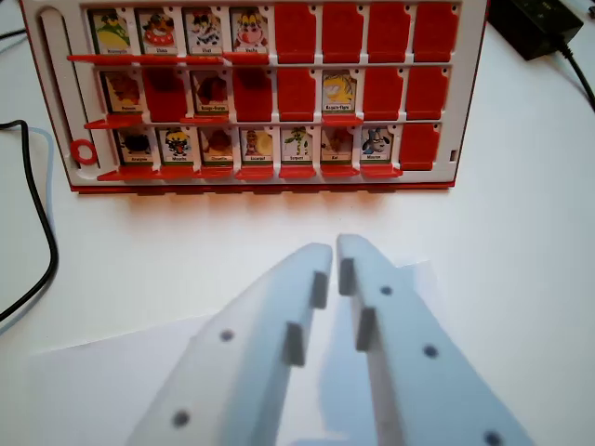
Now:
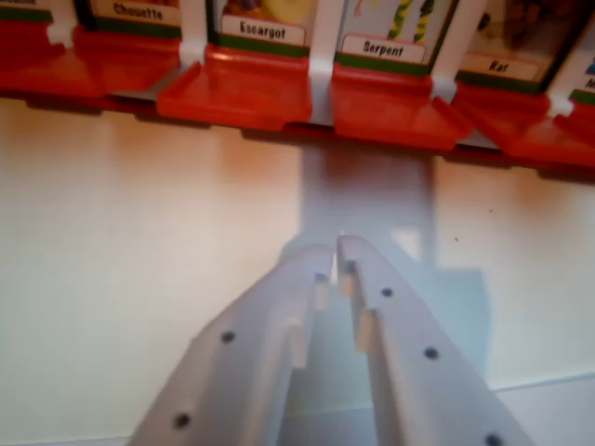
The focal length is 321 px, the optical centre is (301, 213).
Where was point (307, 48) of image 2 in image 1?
[272, 161]
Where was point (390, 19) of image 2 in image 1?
[296, 149]
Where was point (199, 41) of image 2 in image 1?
[239, 163]
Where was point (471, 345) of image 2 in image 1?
hidden
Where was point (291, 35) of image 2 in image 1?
[267, 158]
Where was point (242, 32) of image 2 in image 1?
[251, 159]
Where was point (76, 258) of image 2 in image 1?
[197, 242]
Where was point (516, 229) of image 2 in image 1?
[363, 212]
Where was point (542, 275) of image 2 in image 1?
[377, 227]
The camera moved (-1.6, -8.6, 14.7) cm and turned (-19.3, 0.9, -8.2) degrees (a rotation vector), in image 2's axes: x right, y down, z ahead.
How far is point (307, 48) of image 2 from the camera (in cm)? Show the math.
Match in image 1: (272, 161)
Lens distortion: small
With the camera's turn undone = (272, 161) rotated by (19.3, -0.9, 8.2) degrees = (280, 34)
Parallax in x = 280 - 307 = -27 px
Pixels from centre = 280 - 301 = -21 px
Depth = (focal length × move right - pixels from centre × move ahead) / parallax = (321 × (-1.6) - (-21) × 14.7) / (-27) = (-513.6 - (-308.7)) / (-27) = -204.9 / (-27) = 7.6 cm
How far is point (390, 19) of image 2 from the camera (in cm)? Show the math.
Match in image 1: (296, 149)
Lens distortion: small
With the camera's turn undone = (296, 149) rotated by (19.3, -0.9, 8.2) degrees = (309, 23)
Parallax in x = 309 - 390 = -81 px
Pixels from centre = 309 - 301 = 8 px
Depth = (focal length × move right - pixels from centre × move ahead) / parallax = (321 × (-1.6) - 8 × 14.7) / (-81) = (-513.6 - 117.6) / (-81) = -631.2 / (-81) = 7.8 cm
